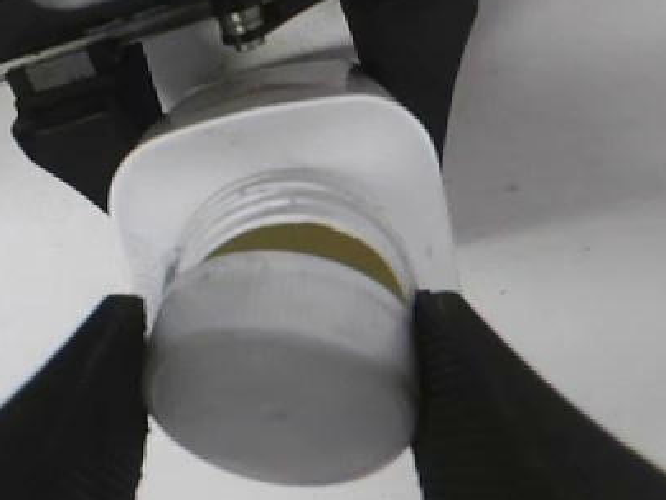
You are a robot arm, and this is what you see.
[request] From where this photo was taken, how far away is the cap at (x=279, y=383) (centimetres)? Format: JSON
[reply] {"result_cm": 10}
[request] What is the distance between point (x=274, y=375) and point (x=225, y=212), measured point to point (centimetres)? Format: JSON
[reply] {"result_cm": 3}
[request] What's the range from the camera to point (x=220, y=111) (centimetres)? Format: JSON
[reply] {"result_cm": 13}
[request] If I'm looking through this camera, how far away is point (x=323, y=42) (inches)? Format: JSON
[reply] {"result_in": 9}
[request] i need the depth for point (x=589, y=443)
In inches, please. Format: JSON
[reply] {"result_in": 3}
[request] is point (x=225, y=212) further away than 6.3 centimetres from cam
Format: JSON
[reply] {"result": true}
